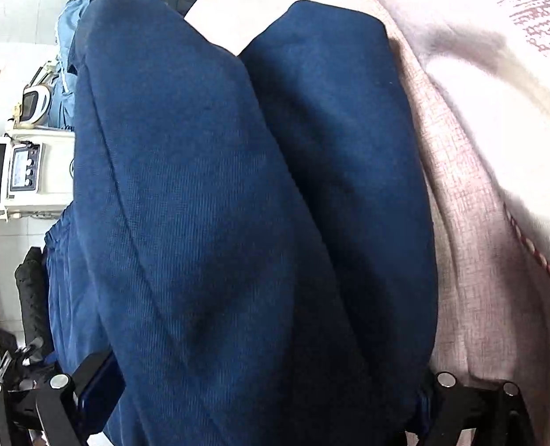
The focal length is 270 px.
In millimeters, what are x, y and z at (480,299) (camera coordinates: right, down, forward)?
(74, 24, 74)

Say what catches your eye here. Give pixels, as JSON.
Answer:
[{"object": "garment", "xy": [234, 225]}, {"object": "white machine", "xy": [14, 172]}, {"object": "white-pink blanket", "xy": [517, 159]}]

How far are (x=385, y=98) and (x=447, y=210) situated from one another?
47 millimetres

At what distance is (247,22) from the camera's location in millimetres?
169

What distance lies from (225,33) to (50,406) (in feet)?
0.839

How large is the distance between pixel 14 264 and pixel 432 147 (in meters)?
1.987

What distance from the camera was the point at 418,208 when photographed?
0.079m

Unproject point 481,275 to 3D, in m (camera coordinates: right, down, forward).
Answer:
(0.073, 0.016, 0.074)

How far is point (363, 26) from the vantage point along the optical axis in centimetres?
8.6

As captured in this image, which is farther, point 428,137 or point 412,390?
point 428,137

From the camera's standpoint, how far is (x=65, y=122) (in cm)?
114.7

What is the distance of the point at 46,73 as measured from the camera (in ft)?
4.711

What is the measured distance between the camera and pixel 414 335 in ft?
0.239

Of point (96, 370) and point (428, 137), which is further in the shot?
point (428, 137)

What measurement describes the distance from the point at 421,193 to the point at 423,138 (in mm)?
33

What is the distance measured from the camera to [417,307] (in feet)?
0.246

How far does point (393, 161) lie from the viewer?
79 mm

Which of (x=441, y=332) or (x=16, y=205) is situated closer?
(x=441, y=332)
